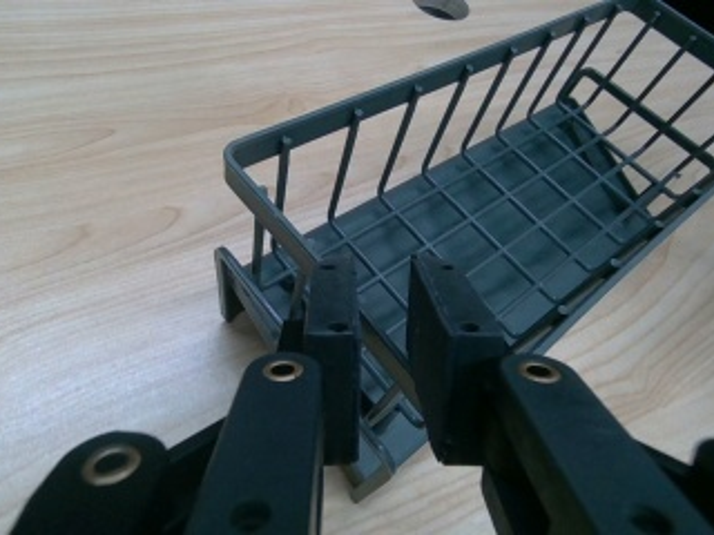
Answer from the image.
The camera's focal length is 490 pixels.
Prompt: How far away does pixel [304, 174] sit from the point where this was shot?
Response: 270 mm.

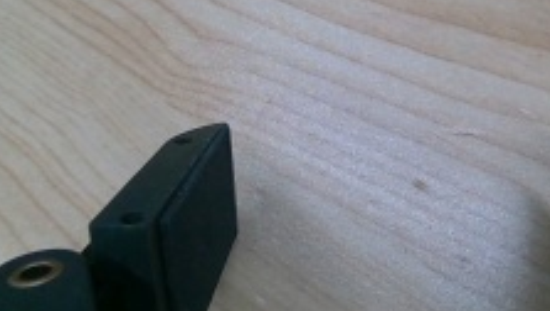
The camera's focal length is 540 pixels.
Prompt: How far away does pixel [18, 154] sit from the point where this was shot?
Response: 125 mm.

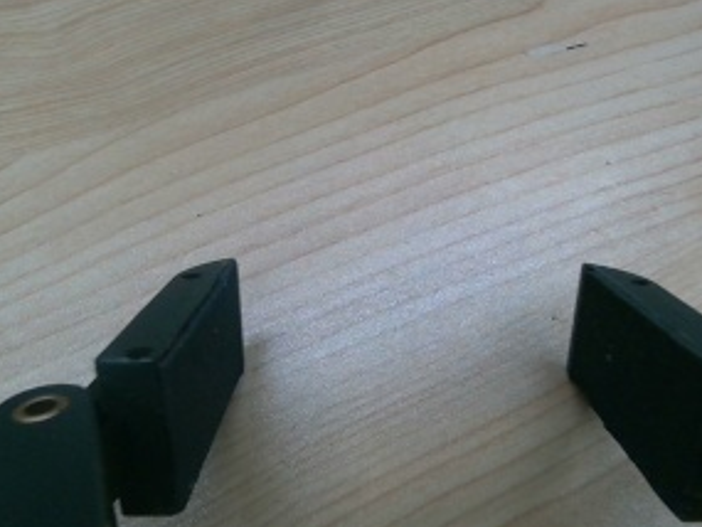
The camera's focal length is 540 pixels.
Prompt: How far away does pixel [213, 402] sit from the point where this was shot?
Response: 82 mm.

